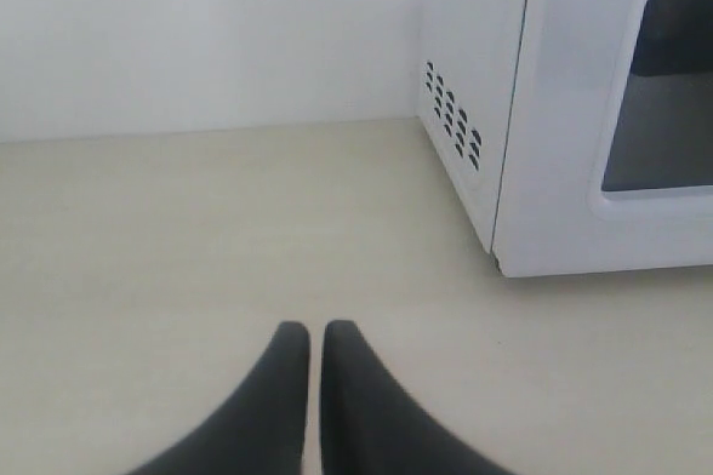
* **fingertip plane to the perforated vent @ column 452, row 116:** 35.9 cm
* **required lateral move for the perforated vent @ column 452, row 116:** right
